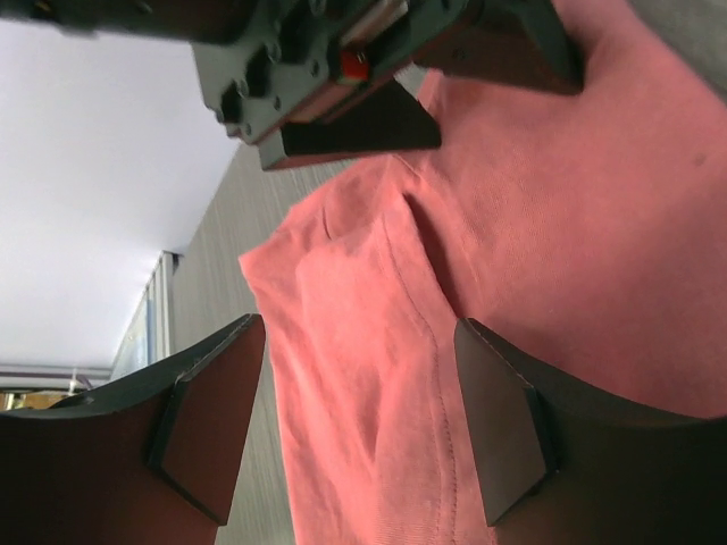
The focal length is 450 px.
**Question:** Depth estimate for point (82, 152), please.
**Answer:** That's 0.449 m.

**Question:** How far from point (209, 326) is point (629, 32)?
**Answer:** Straight line: 0.365 m.

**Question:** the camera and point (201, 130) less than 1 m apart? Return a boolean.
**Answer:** True

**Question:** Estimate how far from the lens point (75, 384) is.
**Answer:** Roughly 0.670 m.

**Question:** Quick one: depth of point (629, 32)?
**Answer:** Roughly 0.138 m.

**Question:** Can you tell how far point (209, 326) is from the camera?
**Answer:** Around 0.399 m.

